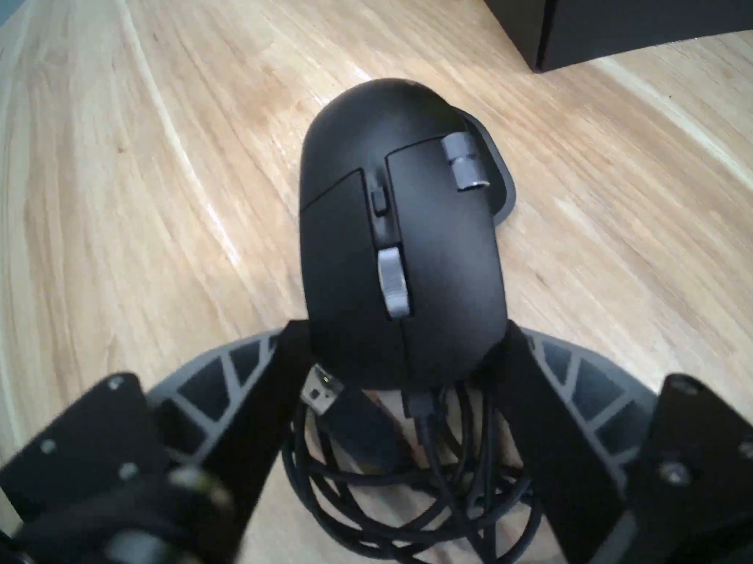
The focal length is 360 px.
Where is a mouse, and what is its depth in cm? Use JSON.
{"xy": [400, 257], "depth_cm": 9.3}
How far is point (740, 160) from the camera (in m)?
0.134
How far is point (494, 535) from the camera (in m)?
0.095
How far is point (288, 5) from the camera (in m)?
0.216
